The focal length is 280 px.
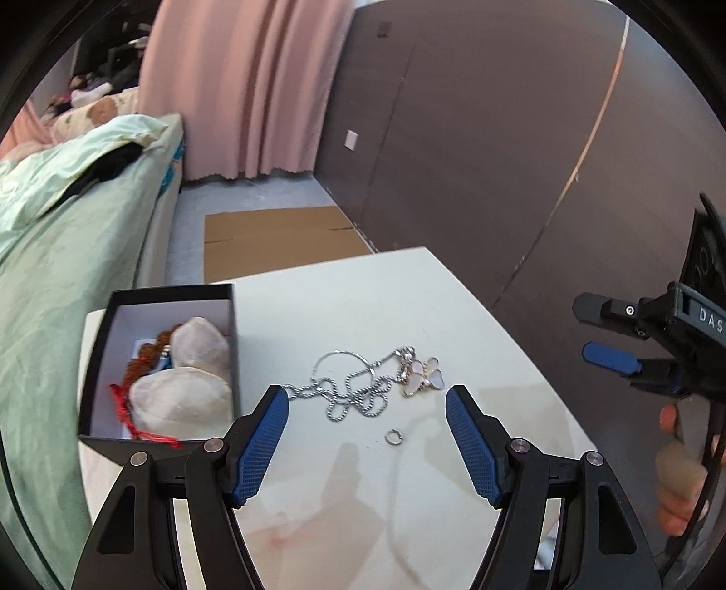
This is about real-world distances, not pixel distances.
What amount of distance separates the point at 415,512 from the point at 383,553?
3.8 cm

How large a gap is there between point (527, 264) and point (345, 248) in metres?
0.734

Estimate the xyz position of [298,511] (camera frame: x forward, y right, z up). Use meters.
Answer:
(0.142, -0.042, -0.124)

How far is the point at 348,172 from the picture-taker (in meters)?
1.213

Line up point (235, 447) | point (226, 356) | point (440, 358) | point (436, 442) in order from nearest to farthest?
point (235, 447) < point (226, 356) < point (436, 442) < point (440, 358)

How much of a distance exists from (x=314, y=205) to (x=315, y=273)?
117.0cm

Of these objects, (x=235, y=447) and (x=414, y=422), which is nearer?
(x=235, y=447)

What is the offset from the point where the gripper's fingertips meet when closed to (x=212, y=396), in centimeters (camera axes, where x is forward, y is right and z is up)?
(0.7, -8.7, -1.1)

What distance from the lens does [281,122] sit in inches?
46.19

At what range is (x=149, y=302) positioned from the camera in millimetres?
161

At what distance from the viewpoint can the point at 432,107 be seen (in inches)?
27.28

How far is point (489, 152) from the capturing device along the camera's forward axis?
581 millimetres

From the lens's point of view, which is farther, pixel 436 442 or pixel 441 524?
pixel 436 442

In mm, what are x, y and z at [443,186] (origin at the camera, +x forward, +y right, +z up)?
(752, 234, 386)

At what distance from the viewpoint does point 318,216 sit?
4.097ft

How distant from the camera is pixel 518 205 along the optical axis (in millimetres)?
558

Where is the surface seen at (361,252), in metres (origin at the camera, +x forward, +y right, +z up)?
(1.126, -0.014, 0.260)

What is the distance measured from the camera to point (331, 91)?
3.902ft

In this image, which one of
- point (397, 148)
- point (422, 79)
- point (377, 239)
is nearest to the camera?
point (422, 79)

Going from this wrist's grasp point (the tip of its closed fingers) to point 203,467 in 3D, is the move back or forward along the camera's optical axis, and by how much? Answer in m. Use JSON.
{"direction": "back", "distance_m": 0.072}

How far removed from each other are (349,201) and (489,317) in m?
1.116

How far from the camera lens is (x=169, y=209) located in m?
0.780

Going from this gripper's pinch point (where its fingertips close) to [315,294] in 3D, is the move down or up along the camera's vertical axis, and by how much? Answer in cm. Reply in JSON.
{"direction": "up", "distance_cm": 5.6}

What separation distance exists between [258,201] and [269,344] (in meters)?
1.262

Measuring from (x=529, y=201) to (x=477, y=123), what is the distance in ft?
0.886

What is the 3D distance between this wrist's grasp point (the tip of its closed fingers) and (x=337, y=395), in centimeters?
8.5

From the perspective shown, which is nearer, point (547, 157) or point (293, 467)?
point (293, 467)
